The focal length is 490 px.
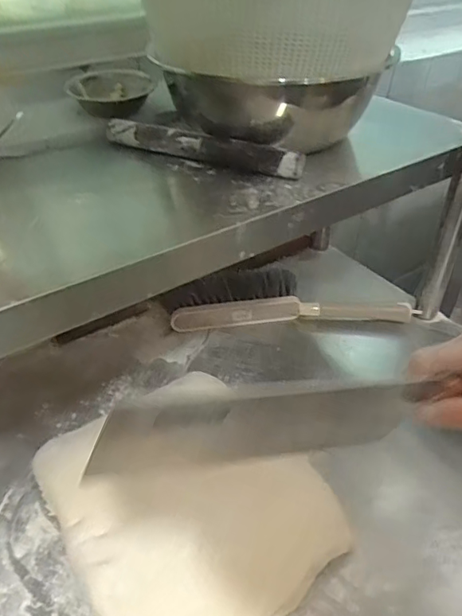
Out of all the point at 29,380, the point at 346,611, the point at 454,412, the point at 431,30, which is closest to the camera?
the point at 454,412

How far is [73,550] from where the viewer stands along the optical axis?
457 millimetres

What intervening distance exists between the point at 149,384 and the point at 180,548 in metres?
0.275

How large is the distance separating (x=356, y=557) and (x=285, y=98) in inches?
18.85

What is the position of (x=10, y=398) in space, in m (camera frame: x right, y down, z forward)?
(-0.293, 0.120, 0.656)

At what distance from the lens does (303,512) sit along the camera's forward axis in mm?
487

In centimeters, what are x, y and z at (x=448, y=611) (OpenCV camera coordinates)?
(20.5, 28.7, 46.7)

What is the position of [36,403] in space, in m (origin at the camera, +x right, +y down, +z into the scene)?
(-0.255, 0.126, 0.647)

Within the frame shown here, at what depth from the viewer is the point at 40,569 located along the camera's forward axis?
0.489 meters

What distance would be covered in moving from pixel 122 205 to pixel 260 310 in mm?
264

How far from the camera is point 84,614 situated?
0.456 meters

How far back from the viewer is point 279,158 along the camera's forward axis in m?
0.507

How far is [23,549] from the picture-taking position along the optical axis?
1.649 feet

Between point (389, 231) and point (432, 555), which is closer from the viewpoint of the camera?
point (432, 555)

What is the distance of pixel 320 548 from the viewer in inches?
18.93

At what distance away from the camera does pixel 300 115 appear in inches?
20.80

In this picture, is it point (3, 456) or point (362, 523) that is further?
point (3, 456)

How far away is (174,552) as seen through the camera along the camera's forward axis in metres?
0.440

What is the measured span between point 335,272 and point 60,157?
496mm

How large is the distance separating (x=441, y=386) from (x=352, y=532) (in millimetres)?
257

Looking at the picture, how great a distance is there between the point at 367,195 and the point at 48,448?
44.3 centimetres

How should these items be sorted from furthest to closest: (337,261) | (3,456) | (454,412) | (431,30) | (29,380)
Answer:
(431,30) > (337,261) > (29,380) > (3,456) > (454,412)

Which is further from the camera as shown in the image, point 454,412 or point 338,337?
point 338,337
